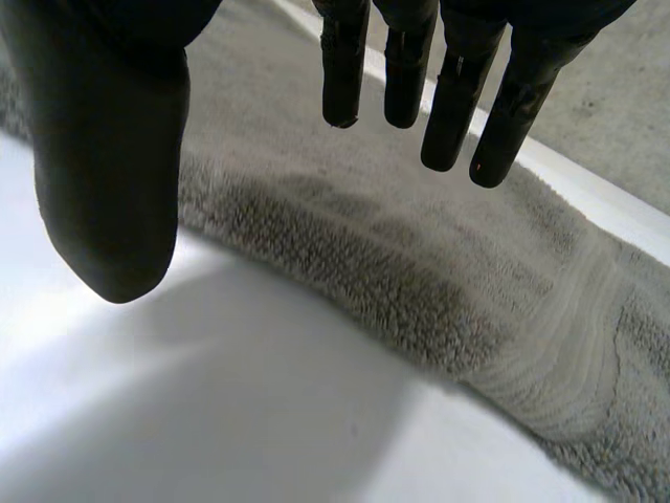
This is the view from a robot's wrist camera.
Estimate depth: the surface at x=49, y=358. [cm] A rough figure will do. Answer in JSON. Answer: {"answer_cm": 15}
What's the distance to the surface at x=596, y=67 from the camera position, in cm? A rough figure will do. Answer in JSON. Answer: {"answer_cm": 58}
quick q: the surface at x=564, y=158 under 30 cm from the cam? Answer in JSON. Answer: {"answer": false}
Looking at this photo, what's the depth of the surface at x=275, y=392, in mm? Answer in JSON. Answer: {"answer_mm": 170}
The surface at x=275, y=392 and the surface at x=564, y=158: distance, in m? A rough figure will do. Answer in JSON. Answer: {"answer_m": 0.62}
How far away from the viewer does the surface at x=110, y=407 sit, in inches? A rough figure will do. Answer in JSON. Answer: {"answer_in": 6}
